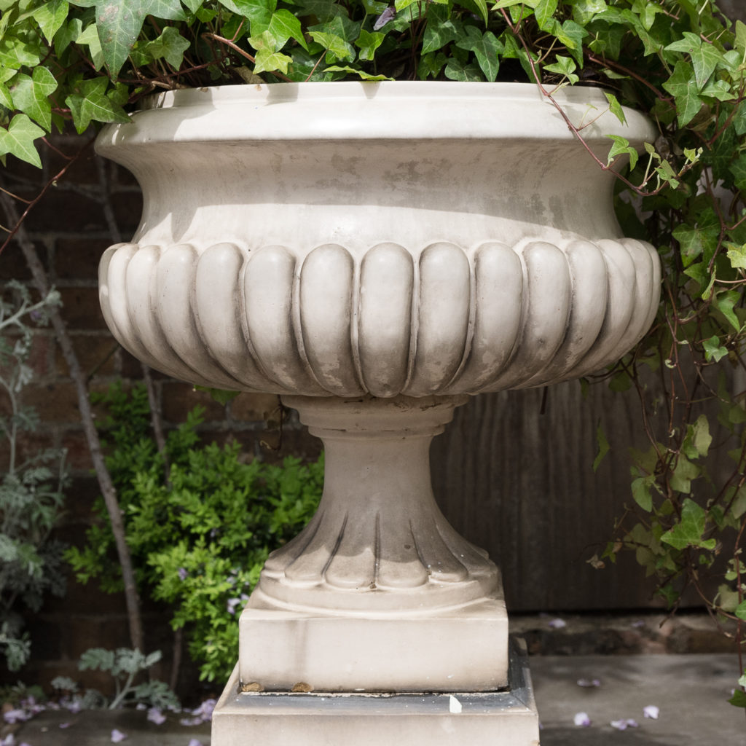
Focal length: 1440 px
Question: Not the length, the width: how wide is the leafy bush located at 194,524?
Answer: roughly 0.43 m

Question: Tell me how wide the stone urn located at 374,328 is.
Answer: roughly 0.60 m

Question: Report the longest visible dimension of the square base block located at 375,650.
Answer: roughly 0.28 m

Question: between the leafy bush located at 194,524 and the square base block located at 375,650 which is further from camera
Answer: the leafy bush

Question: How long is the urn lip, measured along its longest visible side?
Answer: roughly 0.52 m

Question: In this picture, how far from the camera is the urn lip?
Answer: roughly 1.36 m

